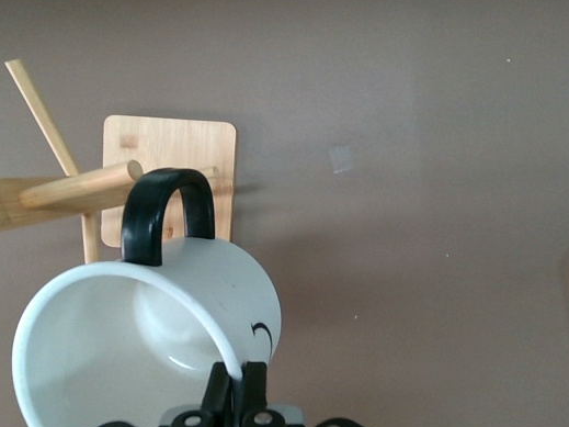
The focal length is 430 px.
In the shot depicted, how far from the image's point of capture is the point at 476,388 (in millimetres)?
531

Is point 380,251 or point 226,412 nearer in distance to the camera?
point 226,412

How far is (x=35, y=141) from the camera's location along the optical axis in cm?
51.2

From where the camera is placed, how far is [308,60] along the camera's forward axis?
0.495m

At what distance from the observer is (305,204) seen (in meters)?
0.513

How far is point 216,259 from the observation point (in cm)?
17.9

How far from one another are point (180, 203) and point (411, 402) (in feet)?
1.251

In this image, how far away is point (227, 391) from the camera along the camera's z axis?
0.140 meters

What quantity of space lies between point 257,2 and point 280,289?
337mm

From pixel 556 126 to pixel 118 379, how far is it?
0.522 metres

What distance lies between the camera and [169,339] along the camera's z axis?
0.229m

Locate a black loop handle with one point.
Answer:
(166,216)

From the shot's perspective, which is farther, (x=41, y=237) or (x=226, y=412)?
(x=41, y=237)

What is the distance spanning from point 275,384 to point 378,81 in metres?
0.391

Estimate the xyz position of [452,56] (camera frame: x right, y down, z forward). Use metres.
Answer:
(0.189, -0.177, 0.491)

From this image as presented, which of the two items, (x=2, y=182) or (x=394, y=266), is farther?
(x=394, y=266)

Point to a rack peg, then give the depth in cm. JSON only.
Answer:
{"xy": [77, 189], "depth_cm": 20.9}

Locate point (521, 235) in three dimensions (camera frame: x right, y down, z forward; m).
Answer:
(0.279, 0.026, 0.510)

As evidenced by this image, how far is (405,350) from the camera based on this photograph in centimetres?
52.8
